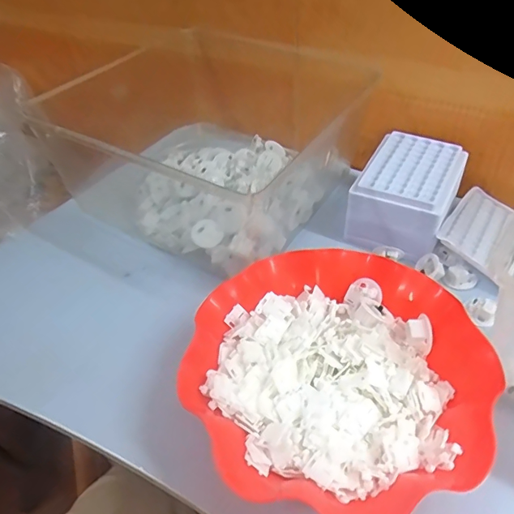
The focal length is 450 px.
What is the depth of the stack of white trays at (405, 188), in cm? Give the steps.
Edge pixels: (410, 133), (371, 248)
Physical size ≈ 14.0 cm
Size in the image = √((410 − 371)² + (248 − 133)²) = 121 px
Distance = focal length × physical size ÷ size in the image = 450 × 14.0 ÷ 121 = 52.1 cm
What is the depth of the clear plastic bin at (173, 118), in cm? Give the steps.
Edge pixels: (27, 104), (364, 104)
Physical size ≈ 42.8 cm
Size in the image = 364 − 27 = 337 px
Distance = focal length × physical size ÷ size in the image = 450 × 42.8 ÷ 337 = 57.2 cm
